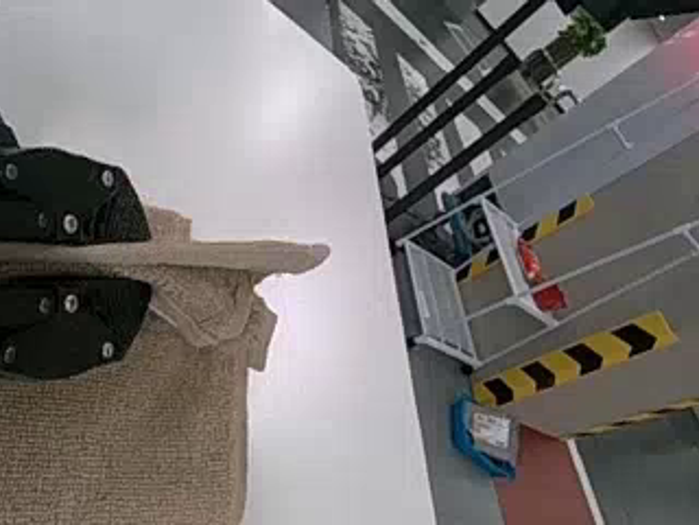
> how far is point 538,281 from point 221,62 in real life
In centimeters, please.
170.2cm
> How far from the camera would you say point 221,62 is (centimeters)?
50.9cm
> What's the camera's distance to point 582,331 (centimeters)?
191.4cm
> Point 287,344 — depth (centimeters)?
36.7cm
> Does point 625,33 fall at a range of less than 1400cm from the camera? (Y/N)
Y
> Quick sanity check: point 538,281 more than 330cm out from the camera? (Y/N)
N
